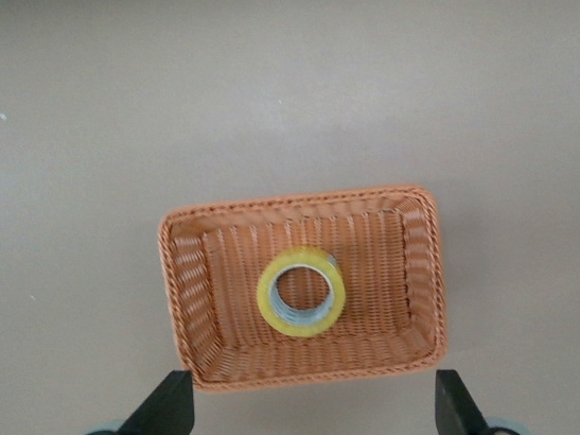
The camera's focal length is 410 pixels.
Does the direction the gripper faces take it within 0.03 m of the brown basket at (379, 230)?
Nope.

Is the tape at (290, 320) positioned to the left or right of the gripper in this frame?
Left.

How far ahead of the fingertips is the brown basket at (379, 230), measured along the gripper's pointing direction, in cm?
40.3 cm.

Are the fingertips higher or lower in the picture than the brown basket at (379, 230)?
Lower.

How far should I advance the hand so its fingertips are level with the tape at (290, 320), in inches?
14.2 in.

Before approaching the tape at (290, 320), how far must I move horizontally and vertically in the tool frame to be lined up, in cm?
5.7 cm to the left, then 9.5 cm down.

